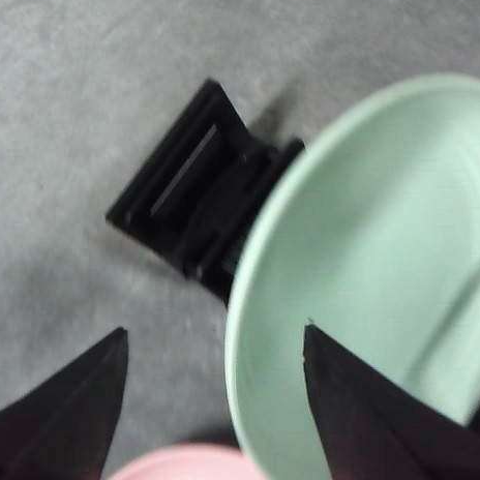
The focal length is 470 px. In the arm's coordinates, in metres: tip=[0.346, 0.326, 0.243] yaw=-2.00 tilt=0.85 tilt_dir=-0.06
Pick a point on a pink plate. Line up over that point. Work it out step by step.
Pink plate: pixel (199, 461)
Where the gripper would land: (333, 396)
Error right in the image ≈ -0.080 m
Error up in the image ≈ -0.039 m
Image right, in the arm's axes = (cos(yaw), sin(yaw)) = (cos(-2.00), sin(-2.00)) = (-0.416, -0.909)
Image up, in the arm's axes = (-sin(yaw), cos(yaw)) = (0.909, -0.416)
Move = error right × image right + error up × image up = -0.080 × (-0.416, -0.909) + (-0.039) × (0.909, -0.416) = (-0.002, 0.089) m
Goal = tip + move = (0.346, 0.326) + (-0.002, 0.089) = (0.344, 0.415) m
Distance to move = √((-0.002)² + 0.089²) = 0.089 m
Lined up before the move (within 0.02 m)? 0.089 ≥ 0.02, so no
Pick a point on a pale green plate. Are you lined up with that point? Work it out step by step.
Pale green plate: pixel (392, 239)
Where the gripper would land: (333, 396)
Error right in the image ≈ 0.048 m
Error up in the image ≈ 0.068 m
Image right, in the arm's axes = (cos(yaw), sin(yaw)) = (cos(-2.00), sin(-2.00)) = (-0.416, -0.909)
Image up, in the arm's axes = (-sin(yaw), cos(yaw)) = (0.909, -0.416)
Move = error right × image right + error up × image up = 0.048 × (-0.416, -0.909) + 0.068 × (0.909, -0.416) = (0.042, -0.072) m
Goal = tip + move = (0.346, 0.326) + (0.042, -0.072) = (0.388, 0.254) m
Distance to move = √(0.042² + (-0.072)²) = 0.083 m
Lined up (within 0.02 m)? 0.083 ≥ 0.02, so no
